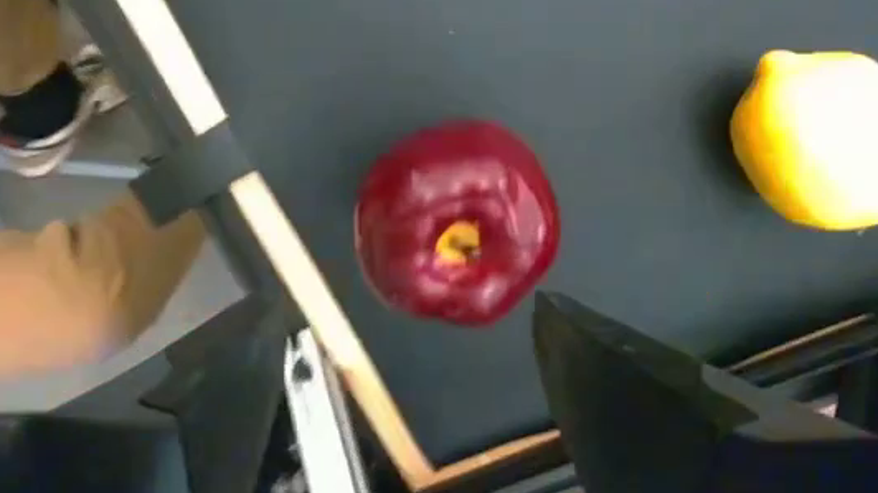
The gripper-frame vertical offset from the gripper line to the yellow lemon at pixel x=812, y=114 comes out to 2.4 centimeters up.
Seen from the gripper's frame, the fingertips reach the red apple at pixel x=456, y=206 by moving 1.5 centimeters to the right, 0.3 centimeters up and 5.3 centimeters forward.
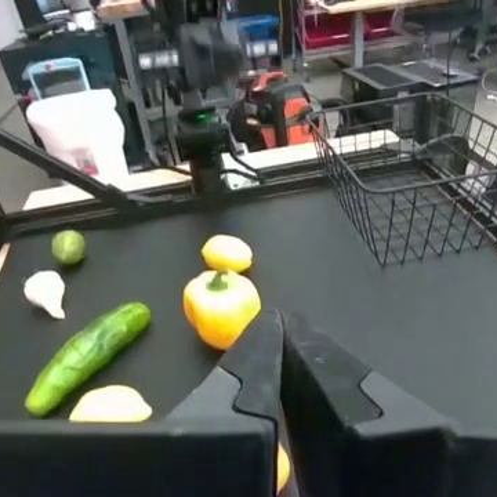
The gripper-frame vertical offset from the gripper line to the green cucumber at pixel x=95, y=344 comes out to 20.4 centimeters down.
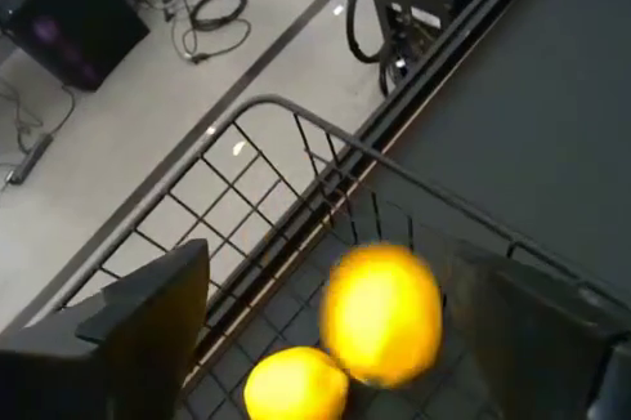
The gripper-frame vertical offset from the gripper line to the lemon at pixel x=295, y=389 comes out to 13.4 centimeters down.
